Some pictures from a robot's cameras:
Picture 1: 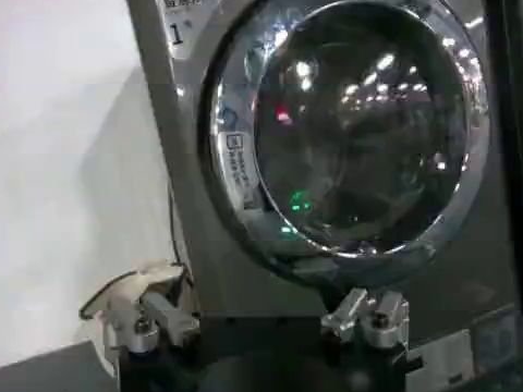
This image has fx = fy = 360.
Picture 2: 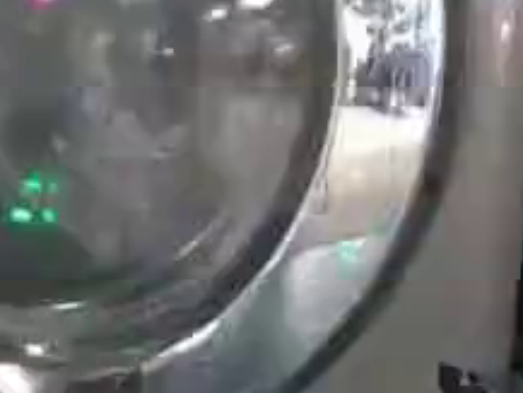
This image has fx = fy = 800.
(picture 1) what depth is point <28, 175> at About 45.4 inches.
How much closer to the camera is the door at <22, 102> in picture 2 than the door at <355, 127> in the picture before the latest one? 5.7 inches.
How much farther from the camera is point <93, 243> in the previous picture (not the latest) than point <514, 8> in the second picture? 26.4 inches.
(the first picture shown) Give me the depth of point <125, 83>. About 48.7 inches.
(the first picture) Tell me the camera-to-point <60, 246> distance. About 46.4 inches.
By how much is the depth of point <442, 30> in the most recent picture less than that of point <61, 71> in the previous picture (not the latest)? 26.6 inches.
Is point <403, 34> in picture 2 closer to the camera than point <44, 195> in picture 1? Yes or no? Yes.
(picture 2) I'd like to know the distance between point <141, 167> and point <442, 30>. About 8.6 inches.
